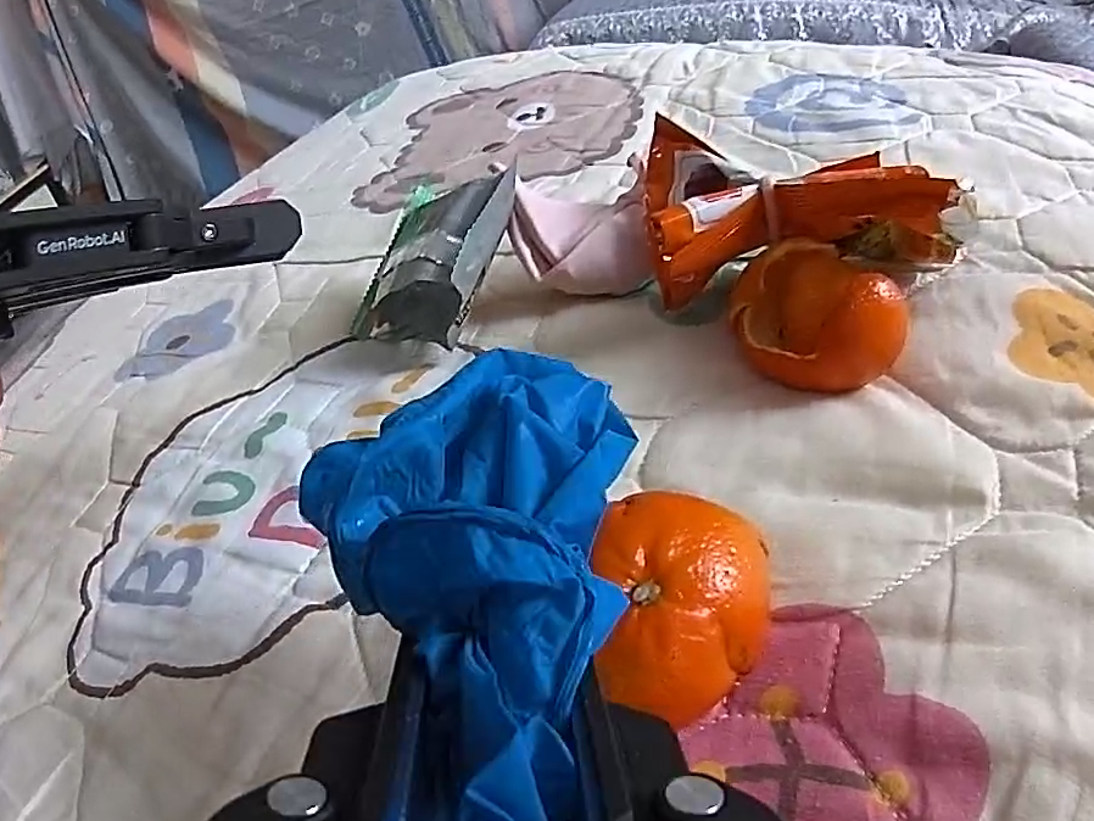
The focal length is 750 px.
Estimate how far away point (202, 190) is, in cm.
233.7
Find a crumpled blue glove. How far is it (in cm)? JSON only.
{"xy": [483, 558], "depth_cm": 10.7}
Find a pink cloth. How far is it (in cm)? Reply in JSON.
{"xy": [568, 235], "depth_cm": 29.4}
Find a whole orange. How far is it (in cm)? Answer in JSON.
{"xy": [680, 602], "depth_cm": 14.8}
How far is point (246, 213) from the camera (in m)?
0.23
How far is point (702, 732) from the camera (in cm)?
15.4
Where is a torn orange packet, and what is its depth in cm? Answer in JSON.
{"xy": [776, 206], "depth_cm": 24.6}
